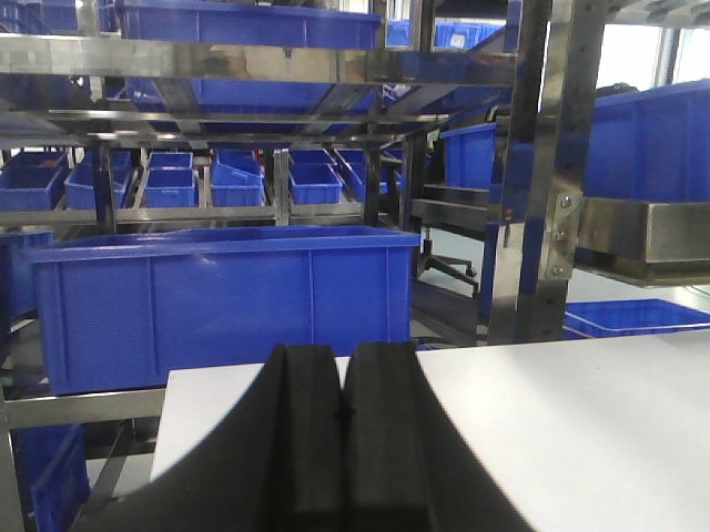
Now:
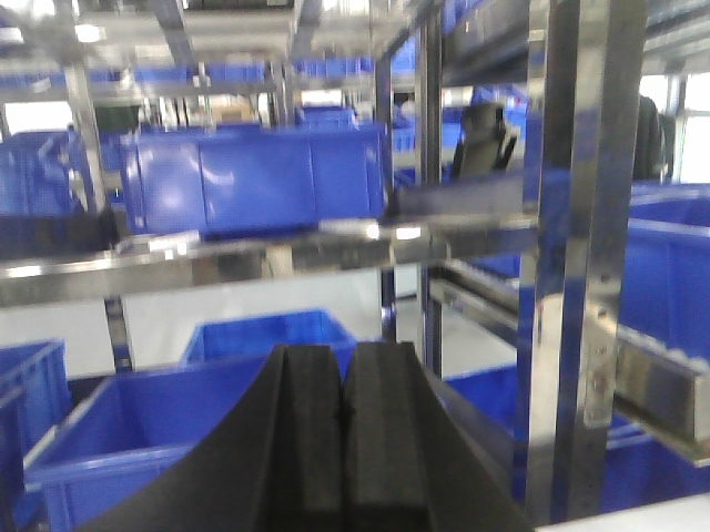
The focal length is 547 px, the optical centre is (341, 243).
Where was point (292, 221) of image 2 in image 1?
[282, 108]
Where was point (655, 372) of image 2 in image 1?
[619, 214]
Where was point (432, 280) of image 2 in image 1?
[413, 204]
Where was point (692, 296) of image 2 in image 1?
[653, 154]
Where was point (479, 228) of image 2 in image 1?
[460, 62]
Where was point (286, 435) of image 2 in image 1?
on the gripper
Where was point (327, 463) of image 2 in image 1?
on the gripper
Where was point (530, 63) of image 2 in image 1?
out of view
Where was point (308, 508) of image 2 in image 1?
on the gripper
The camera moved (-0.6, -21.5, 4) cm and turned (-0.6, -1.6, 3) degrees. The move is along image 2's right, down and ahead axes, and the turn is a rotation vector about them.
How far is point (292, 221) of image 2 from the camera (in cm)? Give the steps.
In image 1: (282, 108)
Lens distortion: small
Corrected for the turn = (282, 108) rotated by (0.6, 1.6, -3) degrees = (290, 105)
Parallax in y = 105 - 221 = -116 px
Pixels from centre = 105 - 243 = -138 px
Depth = (focal length * move down - pixels from centre * move ahead) / parallax = (547 * (-21.5) - (-138) * 4) / (-116) = (-11760.5 - (-552)) / (-116) = -11208.5 / (-116) = 96.6 cm
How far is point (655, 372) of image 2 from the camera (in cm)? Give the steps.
In image 1: (619, 214)
Lens distortion: small
Corrected for the turn = (619, 214) rotated by (0.6, 1.6, -3) degrees = (637, 193)
Parallax in y = 193 - 372 = -179 px
Pixels from centre = 193 - 243 = -50 px
Depth = (focal length * move down - pixels from centre * move ahead) / parallax = (547 * (-21.5) - (-50) * 4) / (-179) = (-11760.5 - (-200)) / (-179) = -11560.5 / (-179) = 64.6 cm
